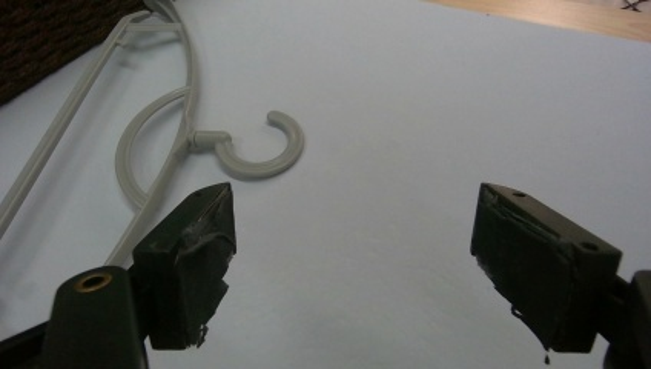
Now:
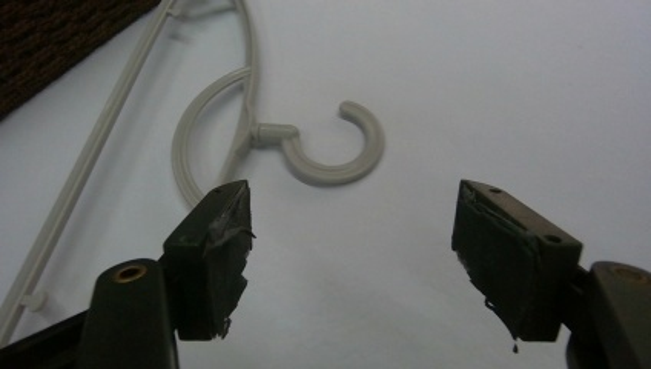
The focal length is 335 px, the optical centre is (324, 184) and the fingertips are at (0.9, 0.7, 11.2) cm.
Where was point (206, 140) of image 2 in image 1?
[149, 149]
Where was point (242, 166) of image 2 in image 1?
[180, 168]
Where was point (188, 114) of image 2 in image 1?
[131, 128]
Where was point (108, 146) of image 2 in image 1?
[55, 158]
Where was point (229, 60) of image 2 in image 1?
[172, 82]
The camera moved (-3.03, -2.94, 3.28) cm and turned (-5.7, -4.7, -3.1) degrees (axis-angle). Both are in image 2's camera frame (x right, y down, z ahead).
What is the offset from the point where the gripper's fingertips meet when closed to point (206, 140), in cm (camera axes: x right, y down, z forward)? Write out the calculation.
Match in image 1: (149, 149)
Lens distortion: small
Corrected for the turn = (149, 149) rotated by (5.7, 4.7, 3.1) degrees = (183, 108)
Parallax in y = 108 - 140 = -32 px
Pixels from centre = 108 - 184 = -76 px
Depth = (focal length × move down - pixels from centre × move ahead) / parallax = (335 × (-2.94) - (-76) × 3.28) / (-32) = (-984.9 - (-249.28)) / (-32) = -735.62 / (-32) = 23.0 cm
Right of the camera = (x - centre x) × depth / focal length = (206 - 324) × 23.0 / 335 = -8.1 cm
Down from the camera = (y - centre y) × depth / focal length = (140 - 184) × 23.0 / 335 = -3.0 cm
Offset = (right, down, depth) - fingertips = (-8.1, -3.0, 23.0) - (0.9, 0.7, 11.2) = (-9.0, -3.7, 11.8) cm
Between the fingers? no
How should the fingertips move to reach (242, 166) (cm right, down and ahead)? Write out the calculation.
Match in image 1: (180, 168)
Lens distortion: small
Corrected for the turn = (180, 168) rotated by (5.7, 4.7, 3.1) degrees = (212, 128)
Parallax in y = 128 - 166 = -38 px
Pixels from centre = 128 - 184 = -56 px
Depth = (focal length × move down - pixels from centre × move ahead) / parallax = (335 × (-2.94) - (-56) × 3.28) / (-38) = (-984.9 - (-183.68)) / (-38) = -801.22 / (-38) = 21.1 cm
Right of the camera = (x - centre x) × depth / focal length = (242 - 324) × 21.1 / 335 = -5.2 cm
Down from the camera = (y - centre y) × depth / focal length = (166 - 184) × 21.1 / 335 = -1.1 cm
Offset = (right, down, depth) - fingertips = (-5.2, -1.1, 21.1) - (0.9, 0.7, 11.2) = (-6.1, -1.8, 9.9) cm
Between the fingers? no
